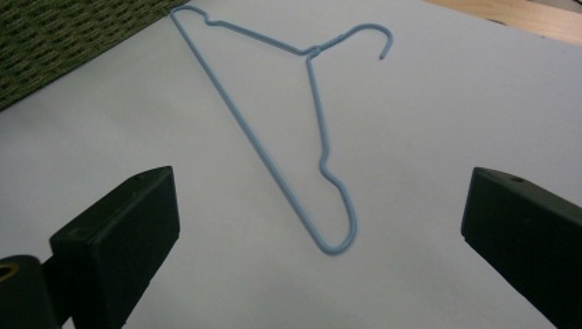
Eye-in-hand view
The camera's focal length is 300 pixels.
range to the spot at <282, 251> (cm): 22
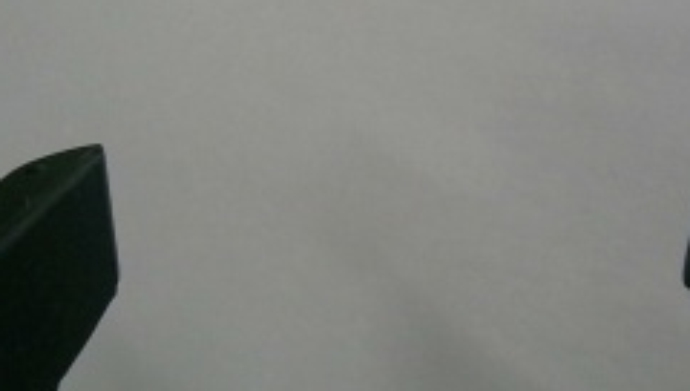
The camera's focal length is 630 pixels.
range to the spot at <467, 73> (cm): 22
